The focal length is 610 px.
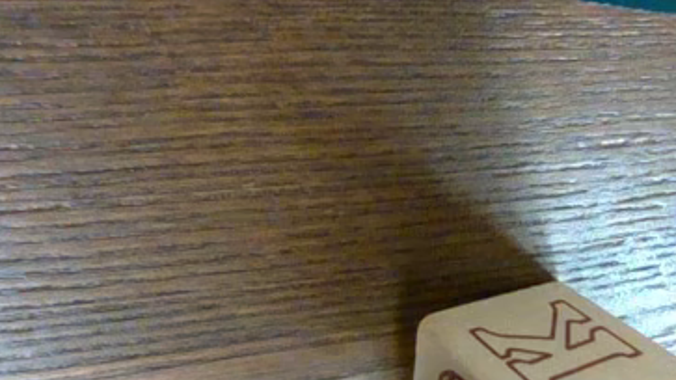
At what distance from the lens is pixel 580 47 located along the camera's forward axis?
0.294 ft

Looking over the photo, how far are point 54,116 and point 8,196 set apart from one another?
1.3cm

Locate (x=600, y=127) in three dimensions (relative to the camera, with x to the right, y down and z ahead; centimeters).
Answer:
(4.3, -1.0, 9.5)

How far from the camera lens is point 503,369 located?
80 millimetres

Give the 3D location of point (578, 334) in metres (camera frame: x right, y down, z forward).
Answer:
(0.036, 0.021, 0.086)

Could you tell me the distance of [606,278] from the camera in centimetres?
10.6

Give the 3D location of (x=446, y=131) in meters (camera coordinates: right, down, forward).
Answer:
(0.016, -0.009, 0.091)

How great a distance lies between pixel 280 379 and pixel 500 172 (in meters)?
0.050

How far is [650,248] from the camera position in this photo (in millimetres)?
105

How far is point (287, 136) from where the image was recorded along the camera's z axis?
0.087m

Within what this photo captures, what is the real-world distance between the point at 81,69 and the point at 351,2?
3.5 centimetres

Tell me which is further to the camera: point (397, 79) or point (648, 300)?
point (648, 300)

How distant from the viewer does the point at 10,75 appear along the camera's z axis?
0.260ft

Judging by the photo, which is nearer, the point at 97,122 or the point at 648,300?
the point at 97,122

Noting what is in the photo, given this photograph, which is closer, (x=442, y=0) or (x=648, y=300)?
(x=442, y=0)

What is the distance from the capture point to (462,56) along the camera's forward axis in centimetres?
8.7

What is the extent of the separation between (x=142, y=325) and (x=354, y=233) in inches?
1.36

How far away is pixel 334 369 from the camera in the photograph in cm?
10.2

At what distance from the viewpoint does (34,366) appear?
3.65 inches

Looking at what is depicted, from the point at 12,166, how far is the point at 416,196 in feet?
0.181
